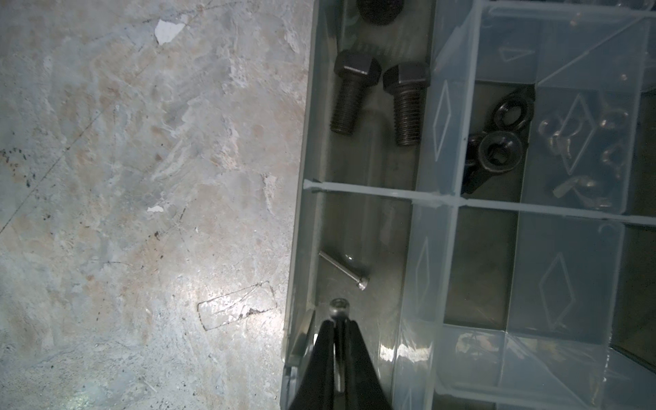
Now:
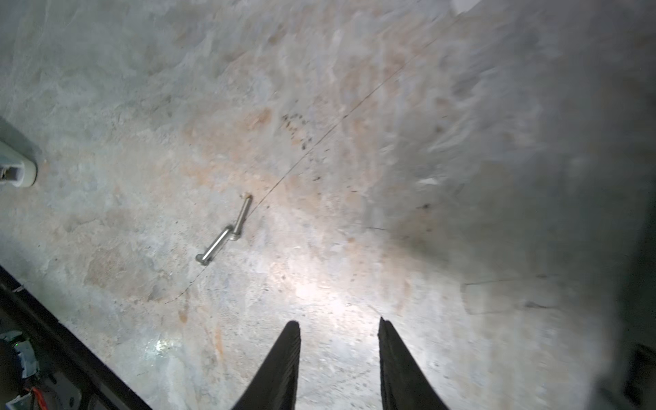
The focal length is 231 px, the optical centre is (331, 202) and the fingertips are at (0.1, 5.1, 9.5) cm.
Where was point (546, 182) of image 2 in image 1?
[250, 200]
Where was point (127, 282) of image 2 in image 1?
out of view
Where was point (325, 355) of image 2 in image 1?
[80, 403]
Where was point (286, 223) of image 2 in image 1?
[20, 270]
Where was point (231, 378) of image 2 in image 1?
out of view
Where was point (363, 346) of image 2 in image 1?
[117, 384]
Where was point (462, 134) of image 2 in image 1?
[179, 161]
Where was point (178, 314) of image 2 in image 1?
out of view
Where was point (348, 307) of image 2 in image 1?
[97, 348]
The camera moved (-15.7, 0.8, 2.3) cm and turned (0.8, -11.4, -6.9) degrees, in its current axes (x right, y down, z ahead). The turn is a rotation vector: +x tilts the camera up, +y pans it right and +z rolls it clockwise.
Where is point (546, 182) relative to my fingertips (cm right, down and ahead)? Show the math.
Match in image 1: (250, 200)
Lens distortion: small
Corrected for the turn = (250, 200) rotated by (-0.8, 11.4, 6.9) degrees = (299, 197)
Shift in x = 299 - 546 = -247 px
Pixels from centre = 299 - 331 = -32 px
Depth = (focal length × move right - pixels from centre × move ahead) / shift = (231 × (-15.7) - (-32) × 2.3) / (-247) = (-3626.7 - (-73.6)) / (-247) = -3553.1 / (-247) = 14.4 cm
Right of the camera = (x - centre x) × depth / focal length = (546 - 331) × 14.4 / 231 = 13.4 cm
Down from the camera = (y - centre y) × depth / focal length = (182 - 202) × 14.4 / 231 = -1.2 cm
From the fingertips = (right, down, depth) - fingertips = (13.4, -1.2, 14.4) - (0.1, 5.1, 9.5) = (13.3, -6.3, 4.9) cm
Between the fingers? no
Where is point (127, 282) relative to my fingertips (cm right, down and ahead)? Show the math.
Match in image 1: out of view, so can't triangulate
Depth ≈ 22.8 cm
Right of the camera ≈ -20.2 cm
Down from the camera ≈ 7.4 cm
From the fingertips = (right, down, depth) - fingertips = (-20.2, 7.4, 22.8) - (0.1, 5.1, 9.5) = (-20.3, 2.3, 13.3) cm
Between the fingers? no
